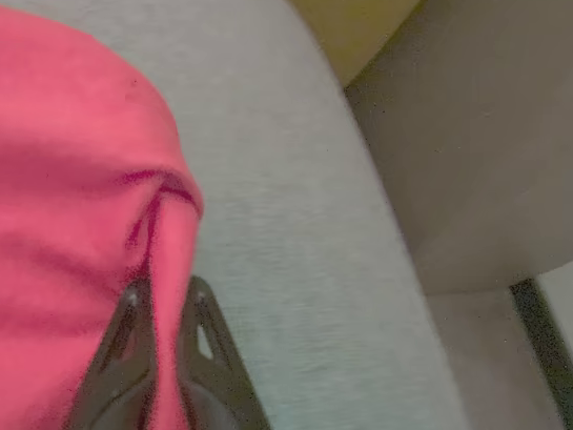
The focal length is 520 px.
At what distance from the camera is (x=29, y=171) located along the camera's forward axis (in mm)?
138

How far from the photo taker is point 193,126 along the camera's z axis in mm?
226

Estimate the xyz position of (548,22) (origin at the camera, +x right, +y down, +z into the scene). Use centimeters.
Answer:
(19.0, -14.2, 44.9)

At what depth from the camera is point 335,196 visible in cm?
25.5

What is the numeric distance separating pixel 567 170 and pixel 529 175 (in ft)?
0.081

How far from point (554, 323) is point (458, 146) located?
340mm

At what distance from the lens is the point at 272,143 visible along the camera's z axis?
250 mm

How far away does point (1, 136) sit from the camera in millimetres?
137

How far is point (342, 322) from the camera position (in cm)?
21.0

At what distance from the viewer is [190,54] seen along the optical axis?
25.7cm

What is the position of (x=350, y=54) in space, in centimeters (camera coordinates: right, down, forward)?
(5.5, -14.7, 51.5)

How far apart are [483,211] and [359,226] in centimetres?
28.5

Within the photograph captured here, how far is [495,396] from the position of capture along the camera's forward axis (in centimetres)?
71.9

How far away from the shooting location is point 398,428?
0.197 metres

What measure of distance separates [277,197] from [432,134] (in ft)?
1.134

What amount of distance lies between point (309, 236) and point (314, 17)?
0.942 feet

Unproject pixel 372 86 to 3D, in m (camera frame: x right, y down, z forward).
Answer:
(0.086, -0.134, 0.594)

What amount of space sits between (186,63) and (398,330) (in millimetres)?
154
